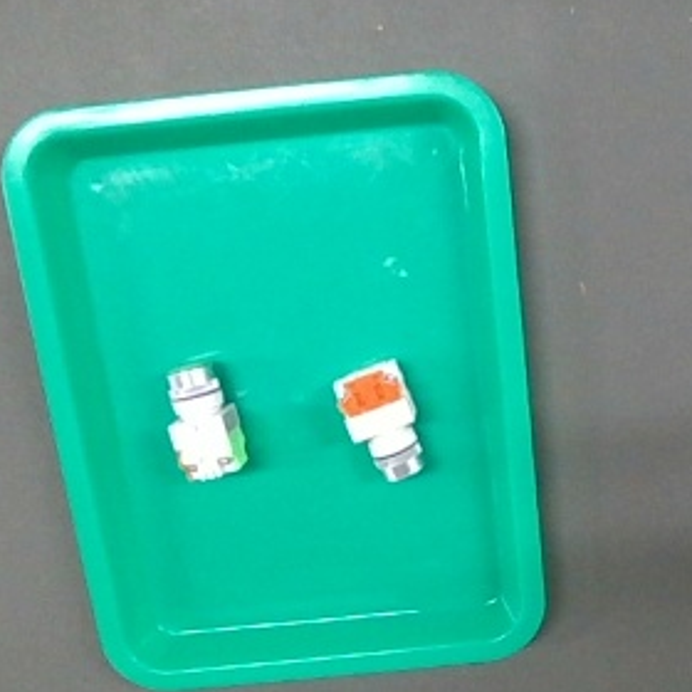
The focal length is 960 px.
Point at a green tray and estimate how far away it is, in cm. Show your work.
Pixel: (292, 236)
Opposite edges: (247, 93), (308, 676)
Size in the image = √((308 - 247)² + (676 - 93)²) = 586 px
True size ≈ 32.9 cm
Distance from the camera = focal length · true size / size in the image = 960 · 32.9 / 586 = 53.9 cm
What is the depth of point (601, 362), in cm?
55.4
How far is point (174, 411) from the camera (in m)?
0.56
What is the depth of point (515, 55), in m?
0.51
